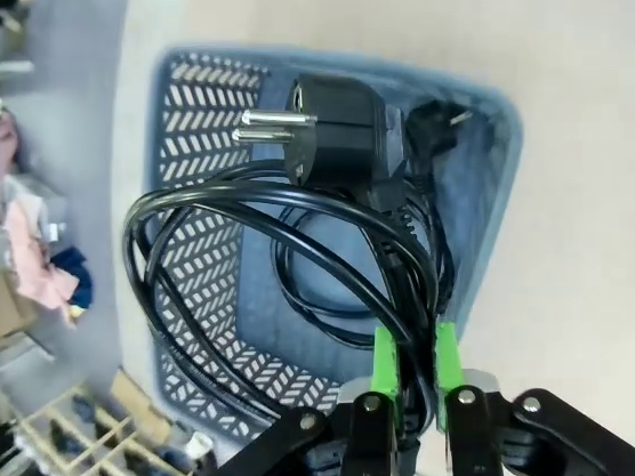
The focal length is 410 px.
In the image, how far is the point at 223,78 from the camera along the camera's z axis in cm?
29.8

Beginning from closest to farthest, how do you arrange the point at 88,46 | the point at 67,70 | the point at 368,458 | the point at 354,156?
the point at 368,458
the point at 354,156
the point at 88,46
the point at 67,70

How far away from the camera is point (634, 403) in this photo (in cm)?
28.2

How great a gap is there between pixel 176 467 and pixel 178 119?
258.2 centimetres

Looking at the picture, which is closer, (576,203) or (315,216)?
(576,203)

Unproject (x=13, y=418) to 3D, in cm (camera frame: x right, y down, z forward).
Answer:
(-302.5, 177.6, 302.3)

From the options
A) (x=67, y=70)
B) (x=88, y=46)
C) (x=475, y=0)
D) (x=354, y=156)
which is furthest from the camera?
(x=67, y=70)

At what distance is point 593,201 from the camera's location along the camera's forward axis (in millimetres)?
265

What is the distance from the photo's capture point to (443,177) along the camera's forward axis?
0.304 metres

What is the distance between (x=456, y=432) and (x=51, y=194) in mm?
2394

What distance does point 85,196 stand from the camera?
1891 mm

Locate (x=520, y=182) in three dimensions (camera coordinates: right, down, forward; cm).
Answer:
(15.3, -4.2, 28.6)

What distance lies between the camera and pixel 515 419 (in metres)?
0.088

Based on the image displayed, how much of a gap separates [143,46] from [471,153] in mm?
1636

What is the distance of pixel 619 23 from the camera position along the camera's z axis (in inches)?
8.54

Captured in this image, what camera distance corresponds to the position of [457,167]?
29.7 cm

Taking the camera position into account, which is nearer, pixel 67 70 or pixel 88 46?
pixel 88 46

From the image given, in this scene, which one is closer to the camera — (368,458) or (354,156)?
(368,458)

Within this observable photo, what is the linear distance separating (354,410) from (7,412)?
4.515 metres

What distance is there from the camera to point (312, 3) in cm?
30.9

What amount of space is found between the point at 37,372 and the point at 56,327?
95.3 cm

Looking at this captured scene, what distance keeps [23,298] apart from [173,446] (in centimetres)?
151.1

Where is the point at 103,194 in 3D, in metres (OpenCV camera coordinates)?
(-1.039, -0.210, 1.822)
